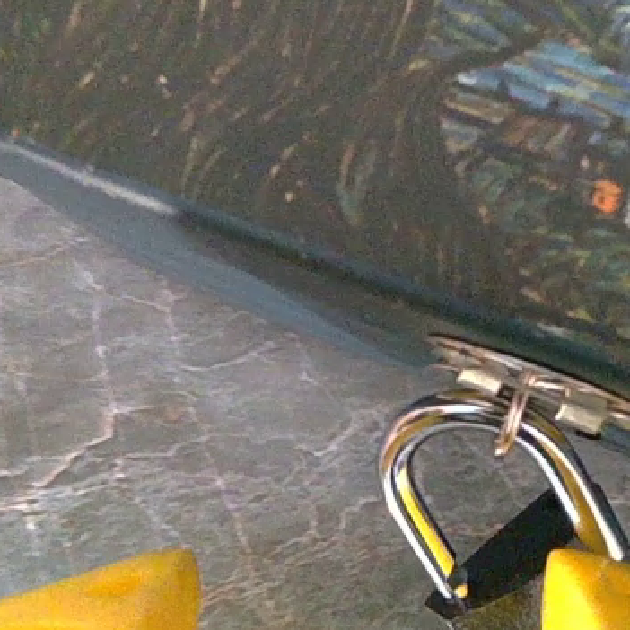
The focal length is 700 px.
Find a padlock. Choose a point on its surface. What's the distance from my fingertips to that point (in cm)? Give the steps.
Where the fingertips would meet: pixel (374, 584), depth ~ 9.3 cm
Padlock: pixel (490, 595), depth ~ 9.8 cm
Forward = object depth - fingertip depth = 9.8 - 9.3 = 0.5 cm
Right of the fingertips ~ 1.6 cm
Down from the fingertips ~ 0.3 cm
Total distance = sqrt(forward**2 + right**2 + down**2) = sqrt(0.5**2 + 1.6**2 + 0.3**2) = 1.7 cm
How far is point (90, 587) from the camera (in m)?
0.08
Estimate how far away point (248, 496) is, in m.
0.13
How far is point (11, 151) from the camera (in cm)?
6.1
